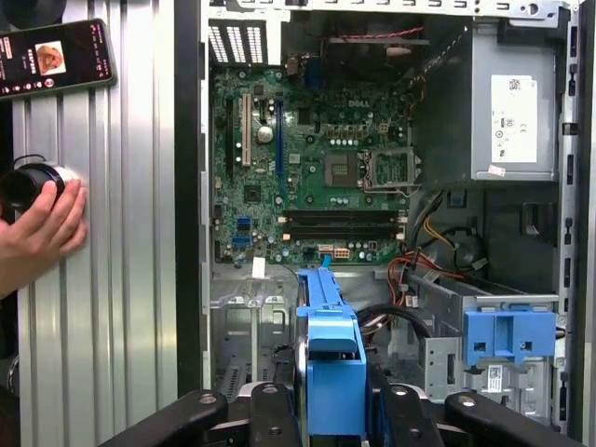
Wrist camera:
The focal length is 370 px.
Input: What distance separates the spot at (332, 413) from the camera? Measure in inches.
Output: Approximately 5.0 inches.
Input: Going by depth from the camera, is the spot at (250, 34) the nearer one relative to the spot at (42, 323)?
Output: Yes
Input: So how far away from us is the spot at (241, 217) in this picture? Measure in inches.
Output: Looks like 18.1 inches.
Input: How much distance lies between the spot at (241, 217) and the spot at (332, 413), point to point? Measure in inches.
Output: It's about 13.8 inches.
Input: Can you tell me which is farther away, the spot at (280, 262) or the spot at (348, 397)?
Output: I think the spot at (280, 262).
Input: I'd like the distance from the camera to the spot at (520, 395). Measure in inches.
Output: Around 13.3 inches.
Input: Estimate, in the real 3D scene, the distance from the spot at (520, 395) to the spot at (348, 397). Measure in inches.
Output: 11.7 inches
